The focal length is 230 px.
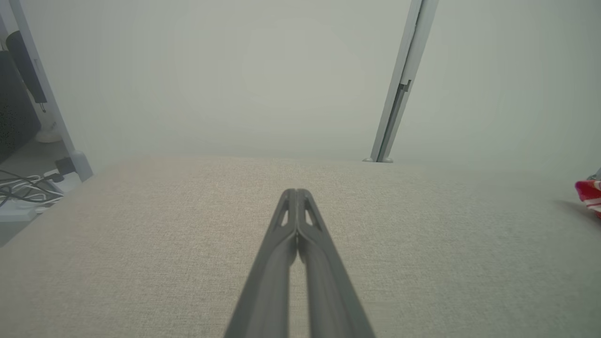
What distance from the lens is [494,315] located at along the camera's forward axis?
222mm

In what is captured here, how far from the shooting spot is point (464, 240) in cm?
30.2

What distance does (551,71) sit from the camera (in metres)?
0.70

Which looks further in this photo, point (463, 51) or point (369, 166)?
point (463, 51)

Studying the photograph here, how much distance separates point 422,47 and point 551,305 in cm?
67.4

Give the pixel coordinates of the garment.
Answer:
(589, 193)

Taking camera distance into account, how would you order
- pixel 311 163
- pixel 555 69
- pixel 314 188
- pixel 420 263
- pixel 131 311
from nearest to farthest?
pixel 131 311, pixel 420 263, pixel 314 188, pixel 311 163, pixel 555 69

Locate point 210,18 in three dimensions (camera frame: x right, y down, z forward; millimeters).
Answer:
(-228, -402, 562)

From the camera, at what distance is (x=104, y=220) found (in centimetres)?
29.0

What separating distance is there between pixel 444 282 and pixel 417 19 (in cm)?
69.1

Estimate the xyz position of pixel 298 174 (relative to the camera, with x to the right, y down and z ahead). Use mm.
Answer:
(-6, -9, 419)

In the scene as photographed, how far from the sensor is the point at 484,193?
424 millimetres

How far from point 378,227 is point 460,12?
0.70 meters

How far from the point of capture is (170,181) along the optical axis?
14.79 inches

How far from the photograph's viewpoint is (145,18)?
1.775 feet

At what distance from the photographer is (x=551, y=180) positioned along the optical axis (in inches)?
21.72

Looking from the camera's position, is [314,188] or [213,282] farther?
[314,188]

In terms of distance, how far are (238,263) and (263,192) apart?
134mm
